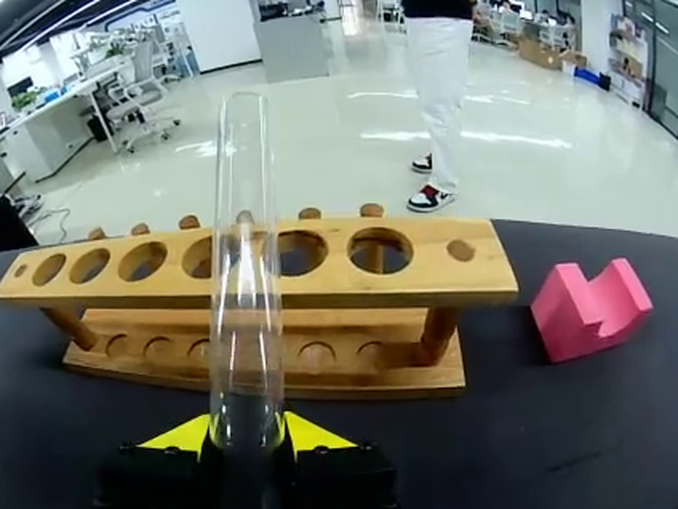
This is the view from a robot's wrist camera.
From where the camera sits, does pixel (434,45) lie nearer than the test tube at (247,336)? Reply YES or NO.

NO.

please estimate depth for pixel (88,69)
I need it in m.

2.776

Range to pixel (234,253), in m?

0.086

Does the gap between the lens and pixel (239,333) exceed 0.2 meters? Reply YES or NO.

NO.

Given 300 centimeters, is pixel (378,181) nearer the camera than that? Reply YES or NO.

YES.

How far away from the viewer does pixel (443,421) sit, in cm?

14.7

